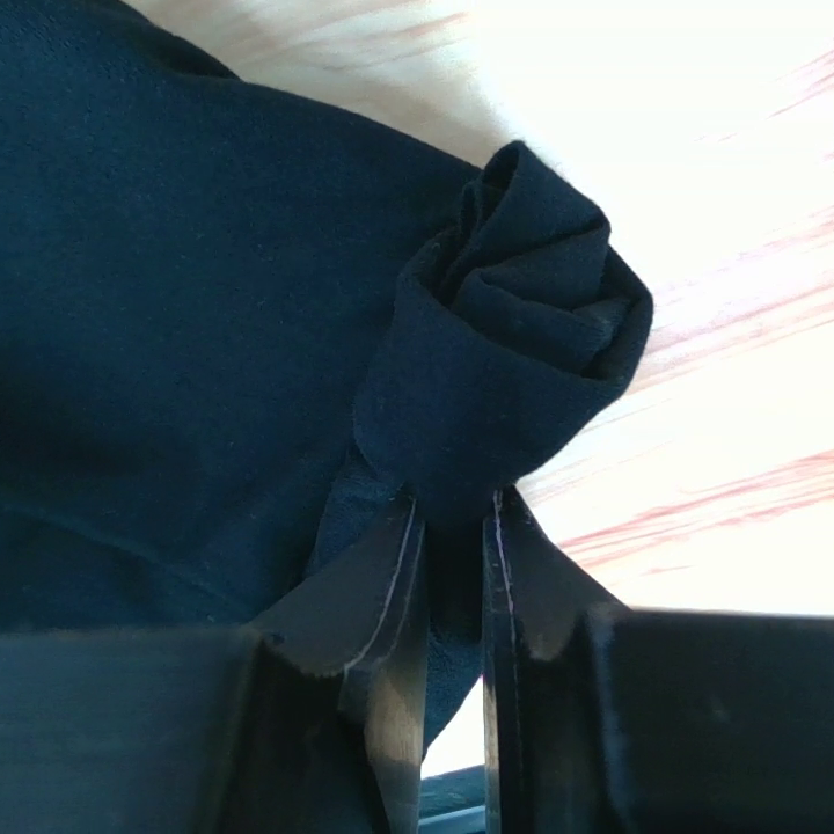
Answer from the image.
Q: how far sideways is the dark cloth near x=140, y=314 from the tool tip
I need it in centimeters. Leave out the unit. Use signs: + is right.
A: -7.0
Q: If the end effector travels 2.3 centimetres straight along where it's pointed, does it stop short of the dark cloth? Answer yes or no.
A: yes
